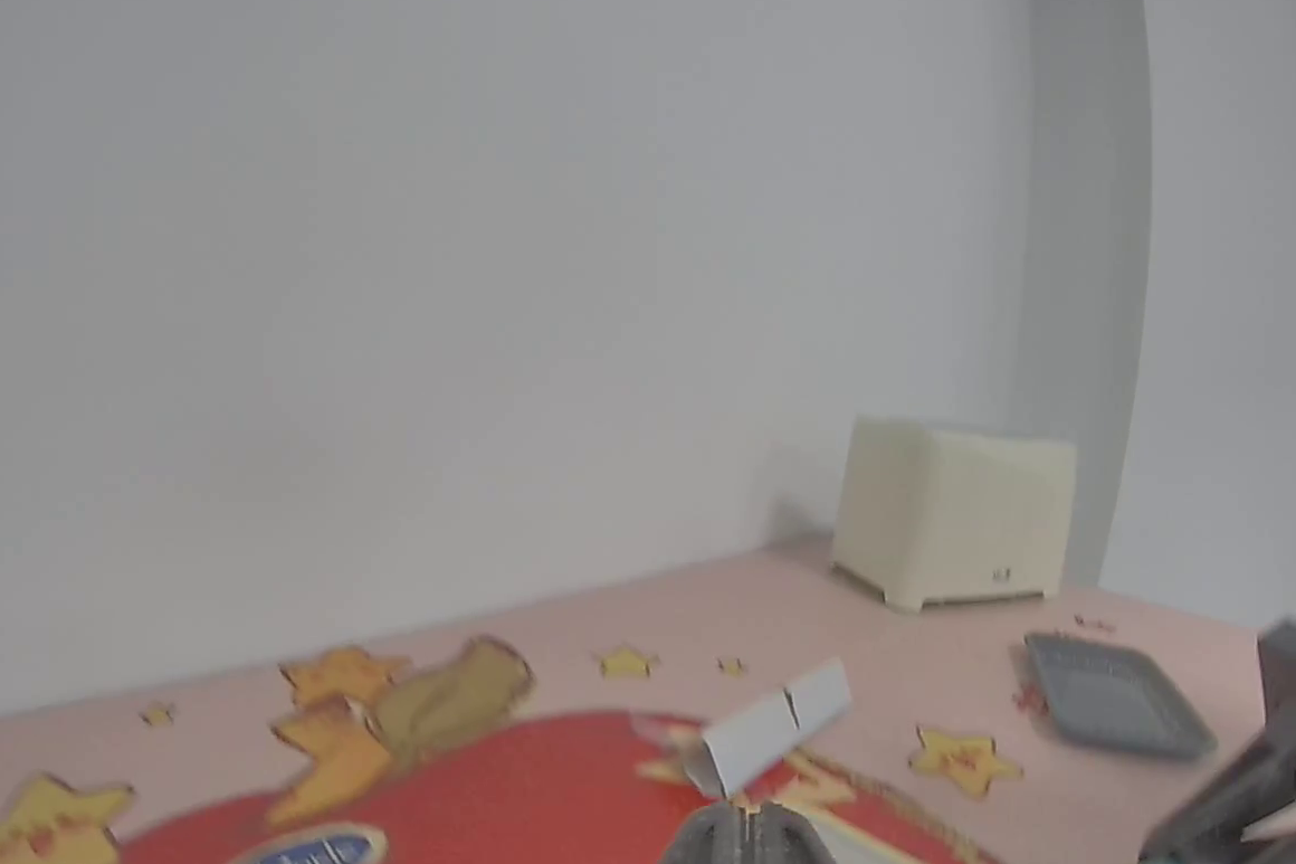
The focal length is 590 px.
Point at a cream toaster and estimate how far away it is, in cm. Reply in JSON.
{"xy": [950, 513], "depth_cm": 49.1}
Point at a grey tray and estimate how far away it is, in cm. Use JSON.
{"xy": [1113, 696], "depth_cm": 36.5}
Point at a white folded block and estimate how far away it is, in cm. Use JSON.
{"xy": [774, 732], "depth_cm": 27.0}
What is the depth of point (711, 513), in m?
0.57
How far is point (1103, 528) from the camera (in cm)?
121.6
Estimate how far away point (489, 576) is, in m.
0.39
